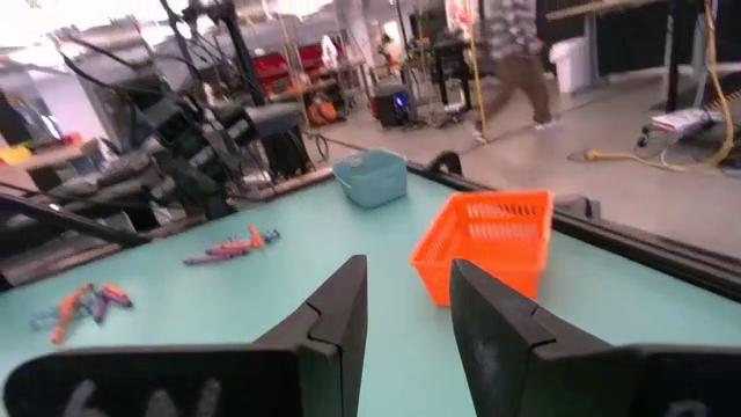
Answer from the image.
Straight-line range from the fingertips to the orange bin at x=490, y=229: 34.6 cm.
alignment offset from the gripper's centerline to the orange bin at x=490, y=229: Right 12.3 cm, down 11.6 cm.
